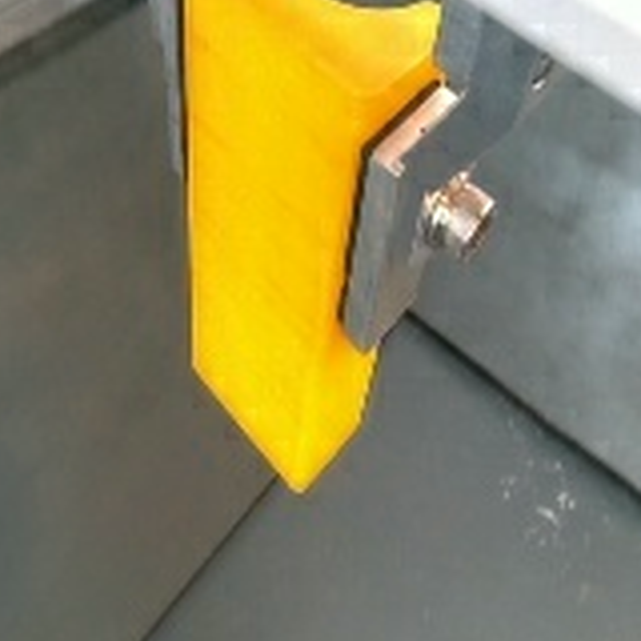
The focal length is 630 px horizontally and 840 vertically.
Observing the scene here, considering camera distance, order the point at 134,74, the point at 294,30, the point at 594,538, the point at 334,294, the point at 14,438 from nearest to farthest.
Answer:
the point at 294,30
the point at 334,294
the point at 14,438
the point at 134,74
the point at 594,538

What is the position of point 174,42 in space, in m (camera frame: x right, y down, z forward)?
(-0.032, -0.046, 0.136)

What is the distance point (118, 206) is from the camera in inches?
12.21

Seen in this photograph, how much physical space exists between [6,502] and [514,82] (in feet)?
0.839

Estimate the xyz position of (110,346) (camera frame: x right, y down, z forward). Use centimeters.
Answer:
(-10.5, 1.0, 30.4)

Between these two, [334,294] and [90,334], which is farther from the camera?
[90,334]

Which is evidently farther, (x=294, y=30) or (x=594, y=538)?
(x=594, y=538)

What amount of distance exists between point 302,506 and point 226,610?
0.066 m

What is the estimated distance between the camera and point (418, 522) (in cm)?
37.5

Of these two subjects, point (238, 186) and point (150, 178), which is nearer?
point (238, 186)

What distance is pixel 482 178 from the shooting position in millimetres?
441

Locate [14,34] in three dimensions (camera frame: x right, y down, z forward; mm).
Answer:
(-369, -260, 724)

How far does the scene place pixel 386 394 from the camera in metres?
0.421

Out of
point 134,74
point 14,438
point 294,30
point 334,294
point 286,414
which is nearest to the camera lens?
point 294,30

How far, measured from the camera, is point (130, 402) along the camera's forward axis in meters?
0.310

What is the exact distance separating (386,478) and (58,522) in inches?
7.66

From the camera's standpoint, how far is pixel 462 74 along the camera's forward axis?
0.102 m

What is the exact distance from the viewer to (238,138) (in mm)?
139

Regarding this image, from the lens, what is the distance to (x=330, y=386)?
166mm

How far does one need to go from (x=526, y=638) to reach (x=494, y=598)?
2.2 centimetres

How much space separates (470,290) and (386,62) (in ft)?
1.101

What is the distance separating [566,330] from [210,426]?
23.0 cm

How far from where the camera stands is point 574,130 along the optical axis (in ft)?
1.389
